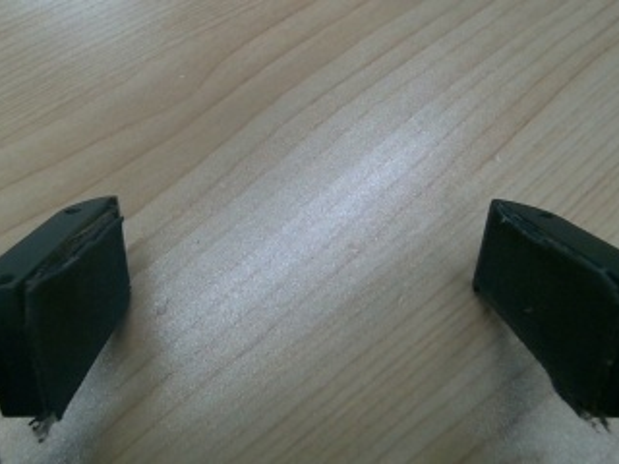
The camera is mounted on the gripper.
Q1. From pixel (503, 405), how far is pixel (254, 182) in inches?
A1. 3.1 inches

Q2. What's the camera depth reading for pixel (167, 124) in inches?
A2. 4.6 inches

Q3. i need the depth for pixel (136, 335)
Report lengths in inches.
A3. 3.7 inches

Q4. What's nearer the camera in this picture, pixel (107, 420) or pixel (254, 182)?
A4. pixel (107, 420)

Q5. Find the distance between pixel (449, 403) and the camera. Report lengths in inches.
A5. 3.8 inches

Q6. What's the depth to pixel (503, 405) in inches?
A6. 3.8 inches

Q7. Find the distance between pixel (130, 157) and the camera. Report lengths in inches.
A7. 4.4 inches

